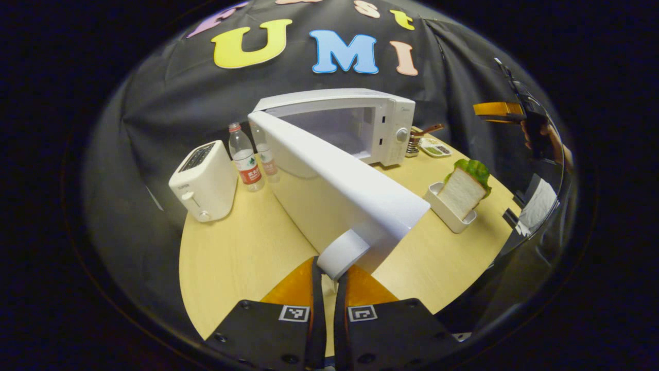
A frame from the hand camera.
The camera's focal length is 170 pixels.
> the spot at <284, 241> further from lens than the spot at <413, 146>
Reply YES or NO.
NO
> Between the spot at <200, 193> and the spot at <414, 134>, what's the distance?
28.2 in
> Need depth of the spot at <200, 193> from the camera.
12.1 in
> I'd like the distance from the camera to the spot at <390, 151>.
19.3 in
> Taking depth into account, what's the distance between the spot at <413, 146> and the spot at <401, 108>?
9.4 in
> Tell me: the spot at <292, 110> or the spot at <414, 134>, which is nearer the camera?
The spot at <292, 110>
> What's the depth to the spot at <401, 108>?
15.0 in
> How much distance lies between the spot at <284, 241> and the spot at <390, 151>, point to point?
16.8 in
